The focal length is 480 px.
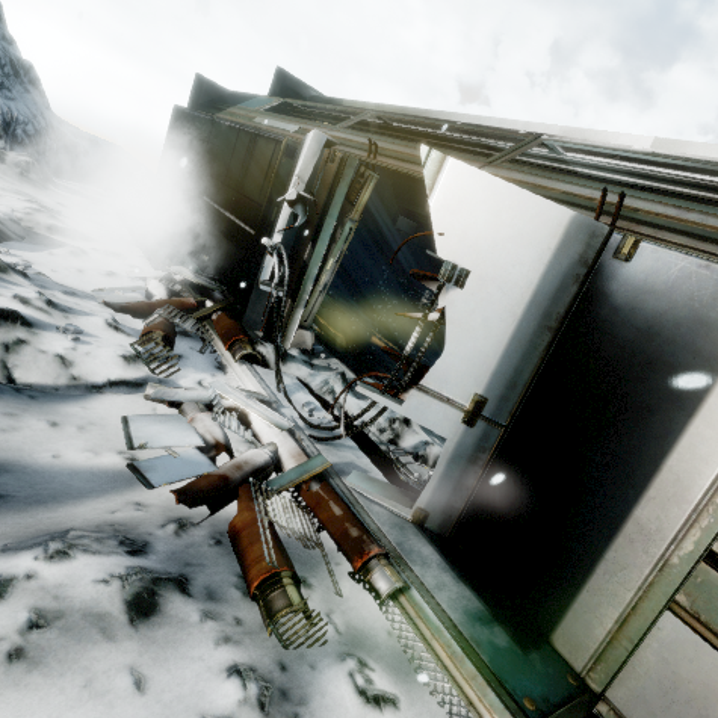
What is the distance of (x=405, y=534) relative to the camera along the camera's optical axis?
3.78 m

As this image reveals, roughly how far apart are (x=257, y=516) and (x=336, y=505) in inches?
28.5

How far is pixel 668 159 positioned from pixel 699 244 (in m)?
1.43

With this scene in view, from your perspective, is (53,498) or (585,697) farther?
(53,498)

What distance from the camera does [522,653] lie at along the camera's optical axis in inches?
116

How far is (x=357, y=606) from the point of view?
317 centimetres

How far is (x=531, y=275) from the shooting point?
3414 millimetres

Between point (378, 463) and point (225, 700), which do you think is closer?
point (225, 700)

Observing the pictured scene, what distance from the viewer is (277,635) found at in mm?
2533

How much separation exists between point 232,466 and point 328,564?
1.07 m

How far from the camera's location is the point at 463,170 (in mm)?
3461

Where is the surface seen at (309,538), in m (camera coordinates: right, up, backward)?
(-0.35, -1.30, -3.45)

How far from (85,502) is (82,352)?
224 cm

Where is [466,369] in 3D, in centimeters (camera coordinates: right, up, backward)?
(84, -9, -365)

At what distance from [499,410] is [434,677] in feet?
6.12

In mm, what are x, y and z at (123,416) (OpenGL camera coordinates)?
(-2005, -511, -4381)

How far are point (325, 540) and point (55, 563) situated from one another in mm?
1911

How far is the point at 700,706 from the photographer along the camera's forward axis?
2.26 m

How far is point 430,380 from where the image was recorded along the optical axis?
12.3ft

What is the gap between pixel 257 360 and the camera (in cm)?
608

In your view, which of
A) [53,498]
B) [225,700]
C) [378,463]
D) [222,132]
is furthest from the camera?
[222,132]

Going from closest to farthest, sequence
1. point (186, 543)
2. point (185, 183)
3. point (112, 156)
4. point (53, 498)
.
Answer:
point (186, 543), point (53, 498), point (185, 183), point (112, 156)

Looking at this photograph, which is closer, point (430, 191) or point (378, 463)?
point (430, 191)
